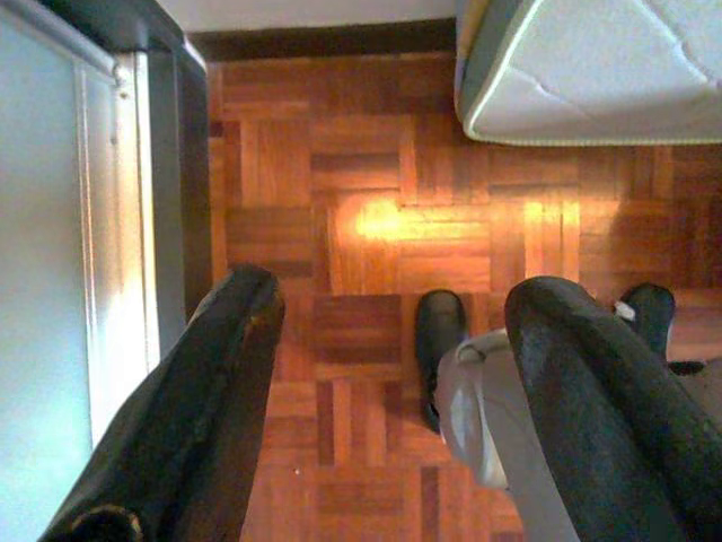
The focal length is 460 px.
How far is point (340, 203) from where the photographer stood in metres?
0.659

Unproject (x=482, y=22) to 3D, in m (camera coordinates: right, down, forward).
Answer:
(0.103, -0.217, 0.393)

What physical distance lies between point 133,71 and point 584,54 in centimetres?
51.9

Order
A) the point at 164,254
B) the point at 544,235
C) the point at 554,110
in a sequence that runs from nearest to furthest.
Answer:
the point at 554,110 < the point at 164,254 < the point at 544,235

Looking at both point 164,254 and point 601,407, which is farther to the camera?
point 164,254

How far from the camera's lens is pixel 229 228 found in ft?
2.201

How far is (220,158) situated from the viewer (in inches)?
26.34

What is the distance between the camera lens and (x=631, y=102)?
45.7 cm

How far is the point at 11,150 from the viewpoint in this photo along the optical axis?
1.385 feet

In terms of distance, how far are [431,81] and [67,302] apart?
1.756 feet

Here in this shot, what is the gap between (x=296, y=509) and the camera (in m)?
0.672

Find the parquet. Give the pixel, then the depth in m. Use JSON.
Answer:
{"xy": [340, 158], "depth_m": 0.657}

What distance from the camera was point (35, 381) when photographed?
0.438 meters

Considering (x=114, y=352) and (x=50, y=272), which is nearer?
(x=50, y=272)

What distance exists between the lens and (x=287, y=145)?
0.662 metres

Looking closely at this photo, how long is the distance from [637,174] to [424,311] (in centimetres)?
35.4

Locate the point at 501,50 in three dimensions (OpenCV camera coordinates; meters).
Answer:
(0.107, -0.171, 0.350)

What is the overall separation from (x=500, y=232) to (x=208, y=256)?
41.8cm
